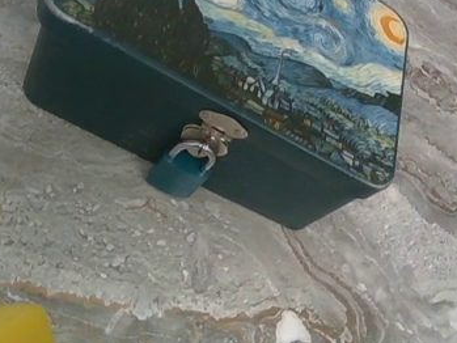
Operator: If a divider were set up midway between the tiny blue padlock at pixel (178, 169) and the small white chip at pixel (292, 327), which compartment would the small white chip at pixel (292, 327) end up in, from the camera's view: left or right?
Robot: Right.
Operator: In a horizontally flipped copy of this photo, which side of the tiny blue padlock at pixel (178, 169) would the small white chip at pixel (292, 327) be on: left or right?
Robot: Left.
